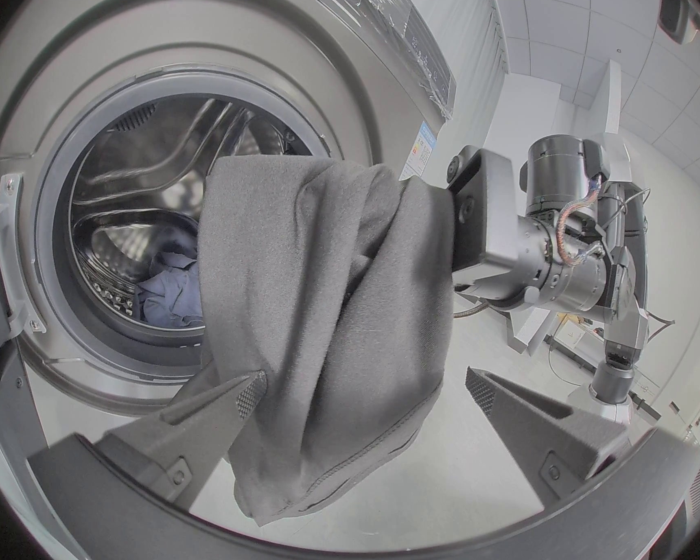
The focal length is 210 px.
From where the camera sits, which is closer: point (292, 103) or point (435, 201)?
point (435, 201)

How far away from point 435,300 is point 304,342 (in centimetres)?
5.9

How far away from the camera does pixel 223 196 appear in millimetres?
87

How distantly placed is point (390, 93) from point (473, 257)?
0.243 m

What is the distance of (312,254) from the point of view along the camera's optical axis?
8.8 centimetres

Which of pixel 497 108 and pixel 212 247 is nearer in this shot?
pixel 212 247

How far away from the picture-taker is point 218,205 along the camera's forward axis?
3.42 inches

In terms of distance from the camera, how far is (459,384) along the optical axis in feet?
2.783

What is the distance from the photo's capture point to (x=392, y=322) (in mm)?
86

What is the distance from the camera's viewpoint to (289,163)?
0.300ft

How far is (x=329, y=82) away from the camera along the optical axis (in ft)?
0.496

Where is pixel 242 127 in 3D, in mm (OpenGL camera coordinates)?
(-224, 306, -341)

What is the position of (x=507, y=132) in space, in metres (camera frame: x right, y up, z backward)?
(1.746, 1.628, -1.649)

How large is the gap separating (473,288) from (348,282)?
68mm

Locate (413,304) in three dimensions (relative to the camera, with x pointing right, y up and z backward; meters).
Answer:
(0.027, -0.011, -0.089)

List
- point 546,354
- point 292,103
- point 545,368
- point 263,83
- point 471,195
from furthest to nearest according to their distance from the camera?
point 546,354
point 545,368
point 292,103
point 263,83
point 471,195

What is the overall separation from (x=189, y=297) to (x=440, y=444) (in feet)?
2.538

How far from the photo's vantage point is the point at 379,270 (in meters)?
0.085

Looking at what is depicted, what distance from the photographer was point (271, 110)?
0.442ft

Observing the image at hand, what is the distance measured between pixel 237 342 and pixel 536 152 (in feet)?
0.765

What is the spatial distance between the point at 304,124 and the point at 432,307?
0.186 metres

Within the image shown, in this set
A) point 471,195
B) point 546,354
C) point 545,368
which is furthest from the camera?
point 546,354

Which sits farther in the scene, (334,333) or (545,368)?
(545,368)
